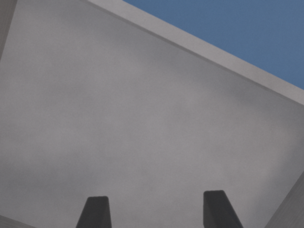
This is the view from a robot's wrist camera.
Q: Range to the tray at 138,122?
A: roughly 17.0 centimetres
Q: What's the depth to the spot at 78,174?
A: roughly 18.0 centimetres
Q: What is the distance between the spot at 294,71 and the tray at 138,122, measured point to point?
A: roughly 11.4 centimetres
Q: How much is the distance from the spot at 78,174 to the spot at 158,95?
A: roughly 8.5 centimetres
